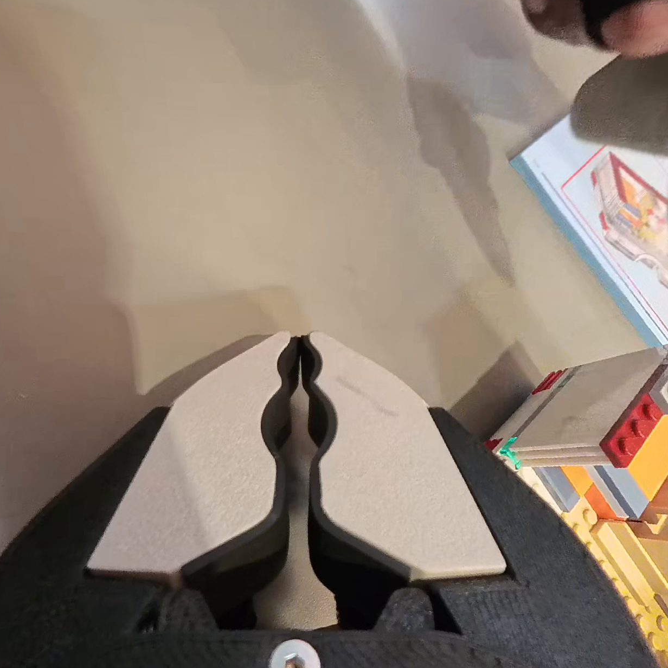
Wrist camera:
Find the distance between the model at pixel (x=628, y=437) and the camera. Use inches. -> 4.7in, roughly.
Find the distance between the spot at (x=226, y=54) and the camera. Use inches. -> 7.2in, roughly.
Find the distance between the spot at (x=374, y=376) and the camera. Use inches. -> 4.2in, roughly.
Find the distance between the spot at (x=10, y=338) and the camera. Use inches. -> 4.7in, roughly.
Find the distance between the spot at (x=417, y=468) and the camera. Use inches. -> 3.2in, roughly.
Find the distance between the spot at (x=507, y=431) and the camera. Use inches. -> 6.4in, roughly.
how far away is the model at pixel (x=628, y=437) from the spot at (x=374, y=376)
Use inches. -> My estimate is 2.8in.
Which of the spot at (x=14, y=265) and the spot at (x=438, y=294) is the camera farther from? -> The spot at (x=438, y=294) sits farther back.
